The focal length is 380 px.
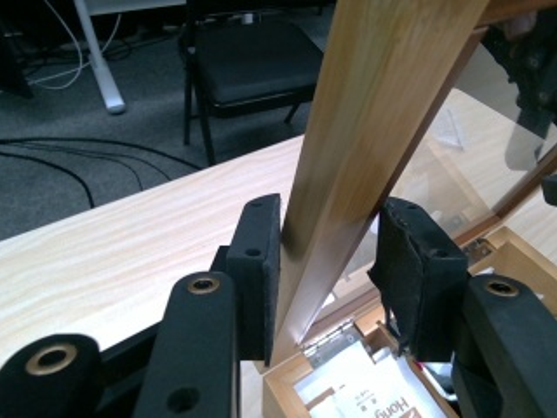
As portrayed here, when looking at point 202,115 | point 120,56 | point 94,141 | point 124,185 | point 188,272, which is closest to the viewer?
point 188,272

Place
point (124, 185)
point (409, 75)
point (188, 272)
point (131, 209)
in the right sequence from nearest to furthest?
1. point (409, 75)
2. point (188, 272)
3. point (131, 209)
4. point (124, 185)

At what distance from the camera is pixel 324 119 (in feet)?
0.251

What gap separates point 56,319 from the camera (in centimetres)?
31.4

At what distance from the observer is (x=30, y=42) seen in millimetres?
1818

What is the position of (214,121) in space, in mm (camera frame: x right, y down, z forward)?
(-258, -361, 1567)

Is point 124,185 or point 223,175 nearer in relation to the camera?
point 223,175

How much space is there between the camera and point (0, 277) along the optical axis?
33.9 cm

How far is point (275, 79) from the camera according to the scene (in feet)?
3.274

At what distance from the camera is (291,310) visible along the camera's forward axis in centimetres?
14.4

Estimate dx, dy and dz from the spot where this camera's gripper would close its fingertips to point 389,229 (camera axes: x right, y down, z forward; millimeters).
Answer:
(12, -2, -19)

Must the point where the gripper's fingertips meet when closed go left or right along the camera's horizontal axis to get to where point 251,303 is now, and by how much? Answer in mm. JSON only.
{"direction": "left", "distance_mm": 21}

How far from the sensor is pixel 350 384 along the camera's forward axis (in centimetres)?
21.8

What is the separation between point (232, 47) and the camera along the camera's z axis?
110.5 cm

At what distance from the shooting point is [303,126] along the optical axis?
1566mm

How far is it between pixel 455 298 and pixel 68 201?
1377mm

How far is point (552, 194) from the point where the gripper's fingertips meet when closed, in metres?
0.195

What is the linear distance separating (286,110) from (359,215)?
62.65 inches

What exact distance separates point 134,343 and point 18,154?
160.4 cm

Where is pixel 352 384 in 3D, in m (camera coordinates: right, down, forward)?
(0.044, 0.102, 0.218)

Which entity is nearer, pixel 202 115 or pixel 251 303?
pixel 251 303

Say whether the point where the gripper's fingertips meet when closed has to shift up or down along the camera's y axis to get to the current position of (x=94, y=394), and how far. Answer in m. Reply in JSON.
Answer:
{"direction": "down", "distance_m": 0.022}

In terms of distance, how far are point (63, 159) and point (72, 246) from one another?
1.186 meters

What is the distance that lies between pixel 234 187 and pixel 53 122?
1.410 meters

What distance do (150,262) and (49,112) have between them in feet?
4.981

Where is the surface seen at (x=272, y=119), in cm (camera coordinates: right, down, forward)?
(-2.3, -37.4, 158.0)

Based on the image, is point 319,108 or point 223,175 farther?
point 223,175
